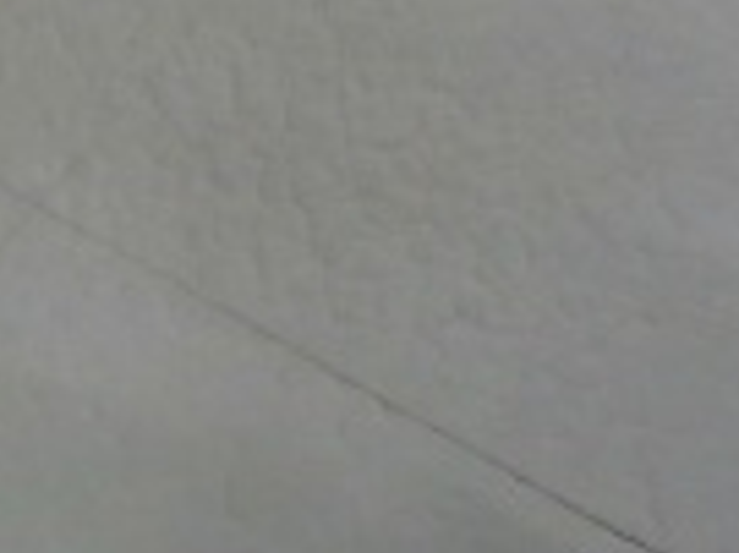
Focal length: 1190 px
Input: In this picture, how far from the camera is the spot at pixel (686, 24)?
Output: 17.3 centimetres
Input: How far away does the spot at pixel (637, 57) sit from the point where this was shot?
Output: 17.1 centimetres
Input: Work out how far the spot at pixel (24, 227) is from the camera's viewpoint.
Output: 15.8 centimetres
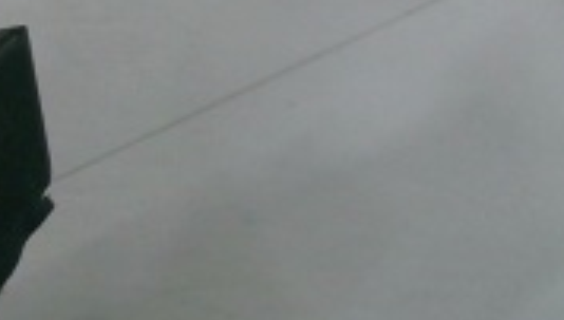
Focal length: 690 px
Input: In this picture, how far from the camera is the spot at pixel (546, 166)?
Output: 14.0 centimetres
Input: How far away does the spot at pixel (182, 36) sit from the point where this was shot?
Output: 14.3 centimetres
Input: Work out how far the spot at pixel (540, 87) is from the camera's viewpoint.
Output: 14.6 centimetres
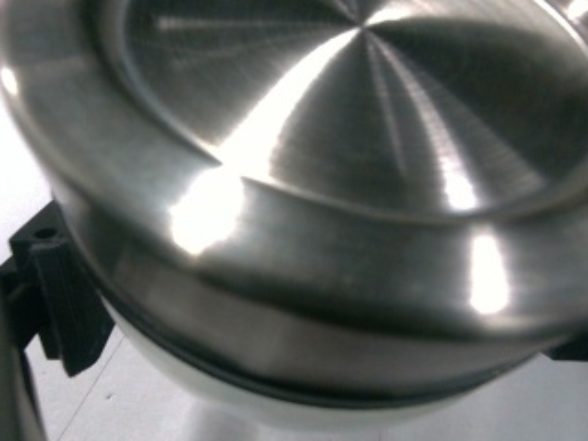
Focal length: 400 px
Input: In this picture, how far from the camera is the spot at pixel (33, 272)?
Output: 7.5 centimetres
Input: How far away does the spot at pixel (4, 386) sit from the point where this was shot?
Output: 5.2 centimetres
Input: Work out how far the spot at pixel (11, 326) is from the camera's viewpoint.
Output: 6.3 centimetres
